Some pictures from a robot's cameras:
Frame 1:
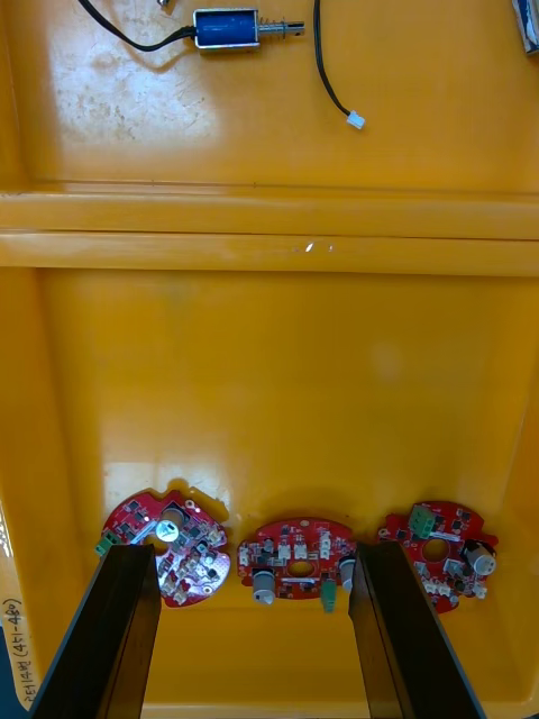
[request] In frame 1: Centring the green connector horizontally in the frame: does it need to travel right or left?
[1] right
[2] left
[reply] [2] left
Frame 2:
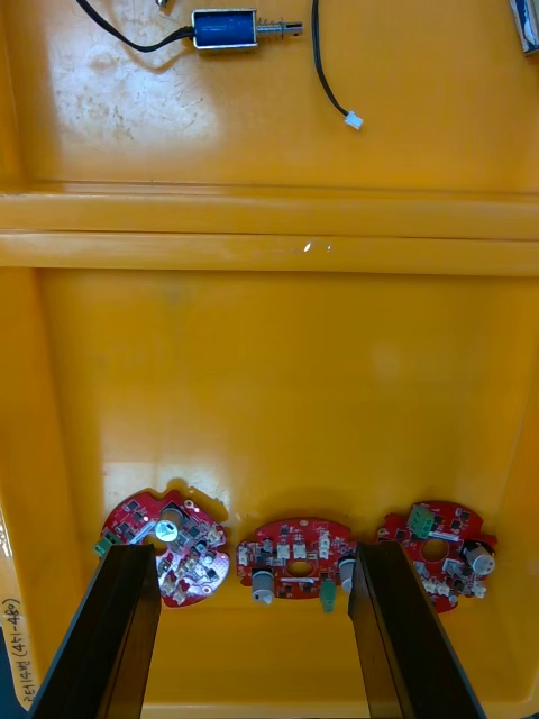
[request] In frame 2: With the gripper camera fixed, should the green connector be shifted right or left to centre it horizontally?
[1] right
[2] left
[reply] [2] left
